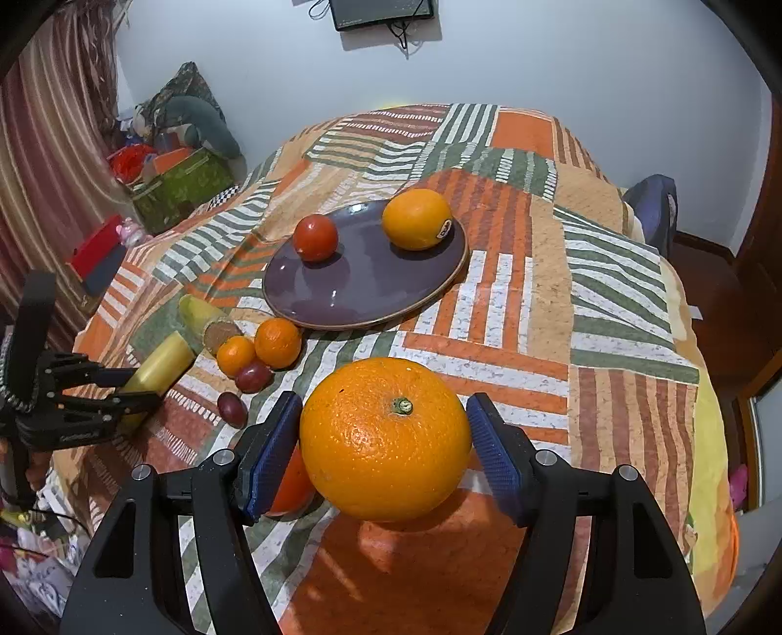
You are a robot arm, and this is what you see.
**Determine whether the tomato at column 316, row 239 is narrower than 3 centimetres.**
no

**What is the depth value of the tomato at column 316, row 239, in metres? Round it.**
0.27 metres

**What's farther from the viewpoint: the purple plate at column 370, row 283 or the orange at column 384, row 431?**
the purple plate

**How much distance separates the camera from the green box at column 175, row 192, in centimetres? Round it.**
110 centimetres

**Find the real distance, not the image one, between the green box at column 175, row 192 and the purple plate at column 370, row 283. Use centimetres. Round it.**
143 centimetres

